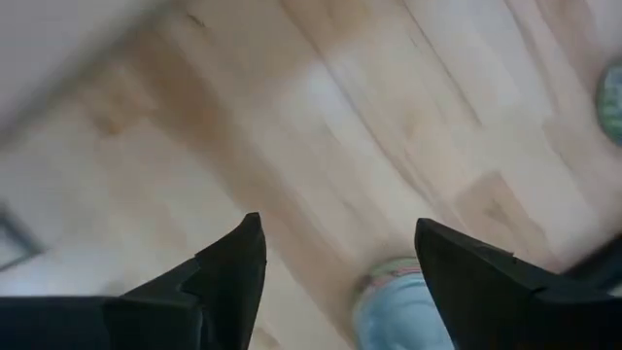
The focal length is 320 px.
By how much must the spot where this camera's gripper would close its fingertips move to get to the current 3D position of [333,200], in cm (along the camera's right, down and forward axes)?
(0.3, 0.0, 12.7)

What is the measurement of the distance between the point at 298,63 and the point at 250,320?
18.1 cm

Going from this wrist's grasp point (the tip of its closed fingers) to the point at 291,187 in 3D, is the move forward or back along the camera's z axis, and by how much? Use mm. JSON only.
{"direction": "forward", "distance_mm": 124}

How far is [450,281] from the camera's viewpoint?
8.4cm

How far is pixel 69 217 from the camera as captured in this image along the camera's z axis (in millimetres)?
229

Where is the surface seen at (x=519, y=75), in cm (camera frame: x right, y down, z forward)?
(15.1, -7.5, 23.1)

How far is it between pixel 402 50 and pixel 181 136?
0.171 metres

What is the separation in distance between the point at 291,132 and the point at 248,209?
0.065 m

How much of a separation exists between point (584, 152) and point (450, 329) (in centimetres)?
23.9

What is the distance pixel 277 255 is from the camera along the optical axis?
0.239 m

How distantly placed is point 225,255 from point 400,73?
196 mm

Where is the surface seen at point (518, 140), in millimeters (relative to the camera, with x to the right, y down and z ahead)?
(155, -27, 237)

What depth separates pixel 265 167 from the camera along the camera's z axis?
231 mm

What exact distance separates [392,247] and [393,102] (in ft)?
0.359

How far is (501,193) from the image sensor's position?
242 millimetres

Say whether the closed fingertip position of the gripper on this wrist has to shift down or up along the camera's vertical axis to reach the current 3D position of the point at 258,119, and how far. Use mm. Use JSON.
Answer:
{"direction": "up", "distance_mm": 60}

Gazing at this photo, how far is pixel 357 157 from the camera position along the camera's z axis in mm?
233

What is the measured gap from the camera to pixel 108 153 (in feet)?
0.737

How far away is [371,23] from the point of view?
0.222m

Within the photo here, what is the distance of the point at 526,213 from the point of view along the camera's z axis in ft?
0.802

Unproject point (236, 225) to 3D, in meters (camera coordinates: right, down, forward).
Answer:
(-0.059, 0.036, 0.235)

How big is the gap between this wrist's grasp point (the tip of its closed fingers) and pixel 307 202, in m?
0.127
